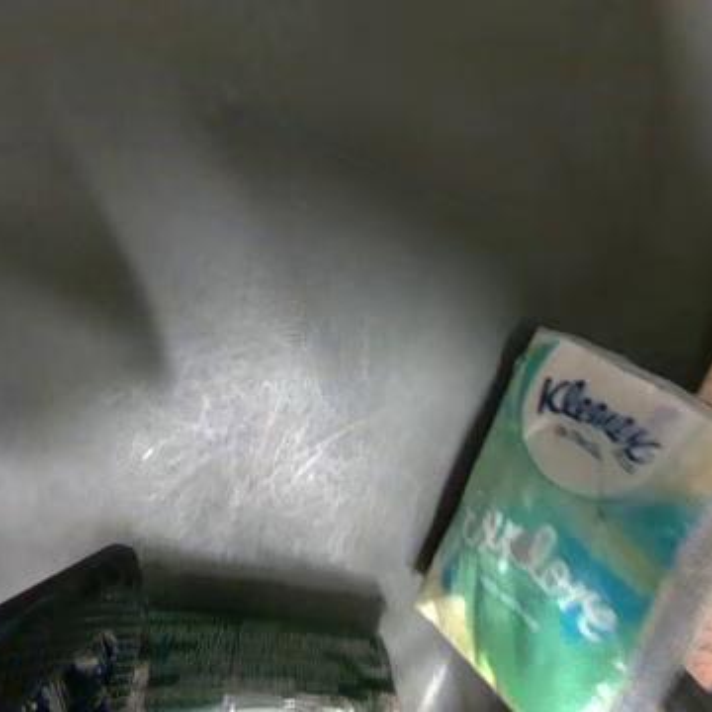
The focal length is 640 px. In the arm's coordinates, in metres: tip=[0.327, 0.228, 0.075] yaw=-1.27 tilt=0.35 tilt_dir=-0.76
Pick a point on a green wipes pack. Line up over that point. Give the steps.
Green wipes pack: at (606, 517)
Going straight down, the gripper lands at: (360, 439)
Gap right in the image ≈ 0.038 m
Gap up in the image ≈ -0.002 m
Image right, in the arm's axes = (cos(yaw), sin(yaw)) = (cos(-1.27), sin(-1.27)) = (0.296, -0.955)
Image up, in the arm's axes = (-sin(yaw), cos(yaw)) = (0.955, 0.296)
Move = gap right × image right + gap up × image up = 0.038 × (0.296, -0.955) + (-0.002) × (0.955, 0.296) = (0.009, -0.037) m
New position = tip + move = (0.327, 0.228) + (0.009, -0.037) = (0.336, 0.191) m
Distance to move = √(0.009² + (-0.037)²) = 0.038 m
Already lined up (within 0.02 m)? 0.038 ≥ 0.02, so no
